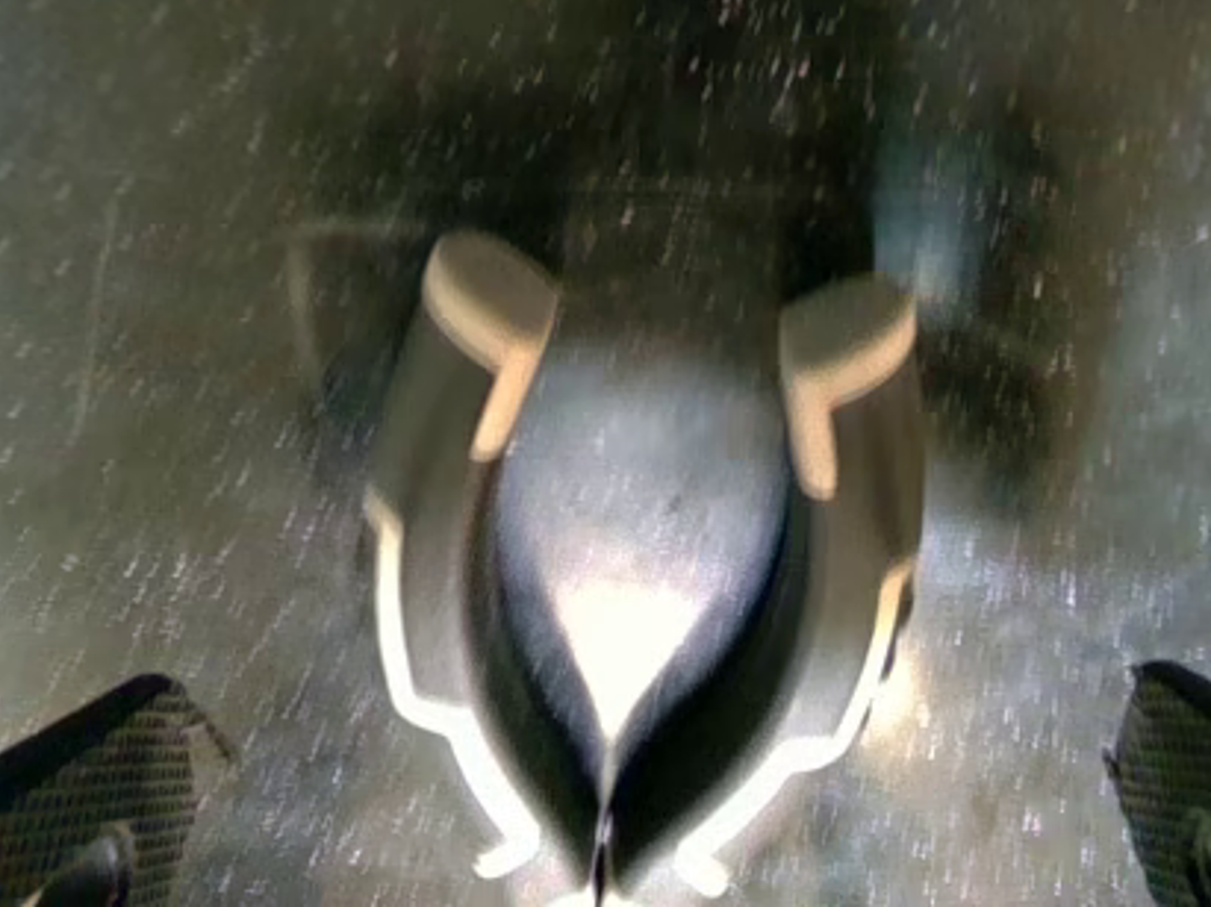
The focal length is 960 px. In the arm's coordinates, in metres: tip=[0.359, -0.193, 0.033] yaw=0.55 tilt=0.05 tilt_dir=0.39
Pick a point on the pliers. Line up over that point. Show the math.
Pliers: at (416, 540)
Spot straight below the gripper: (635, 587)
Offset right in the picture ~ -0.023 m
Offset up in the picture ~ 0.014 m
Picture right, in the arm's axes = (cos(yaw), sin(yaw)) = (cos(0.55), sin(0.55)) = (0.853, 0.523)
Picture up, in the arm's axes = (-sin(yaw), cos(yaw)) = (-0.523, 0.853)
Move = offset right * picture right + offset up * picture up = -0.023 * (0.853, 0.523) + 0.014 * (-0.523, 0.853) = (-0.027, 0.000) m
Goal = tip + move = (0.359, -0.193) + (-0.027, 0.000) = (0.332, -0.193) m
Length of the move = sqrt((-0.027)**2 + 0.000**2) = 0.027 m
Lined up already (within 0.02 m)? 0.027 >= 0.02, so no
